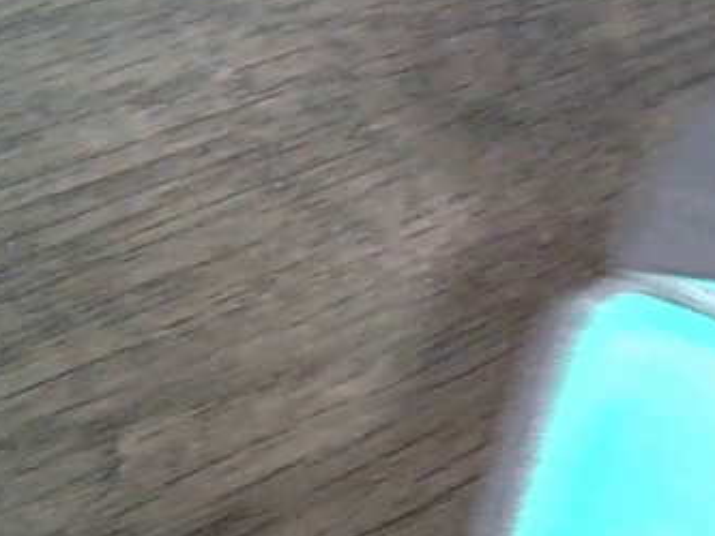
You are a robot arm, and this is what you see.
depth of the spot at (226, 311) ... 9.7 cm
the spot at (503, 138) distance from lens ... 10.2 cm
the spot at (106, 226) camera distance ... 9.7 cm
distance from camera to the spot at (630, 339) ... 9.7 cm
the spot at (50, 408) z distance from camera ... 9.4 cm
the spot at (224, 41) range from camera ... 10.0 cm
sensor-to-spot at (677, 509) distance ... 9.4 cm
